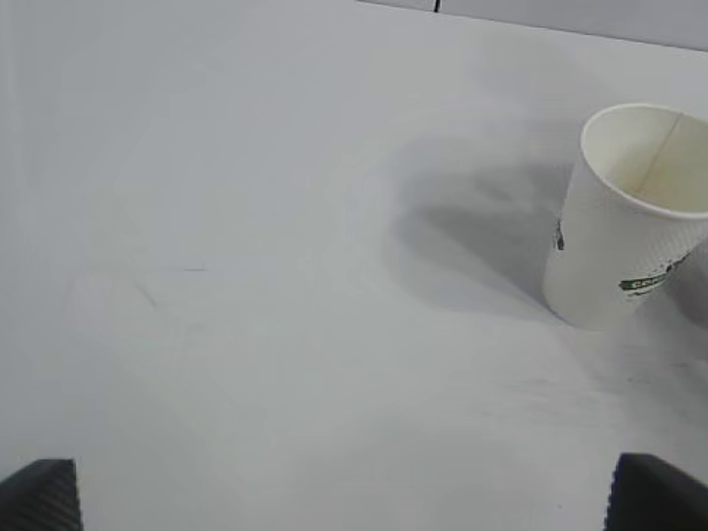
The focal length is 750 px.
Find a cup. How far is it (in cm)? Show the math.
Location: (658, 176)
Edges: (579, 160), (679, 261)
Size in the image = sqrt((679 - 579)^2 + (261 - 160)^2) = 142 px
Physical size ≈ 7.8 cm
Distance from the camera = focal length * physical size / size in the image = 750 * 7.8 / 142 = 41.2 cm
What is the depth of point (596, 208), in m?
0.398
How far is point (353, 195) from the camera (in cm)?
53.6
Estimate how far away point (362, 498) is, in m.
0.393
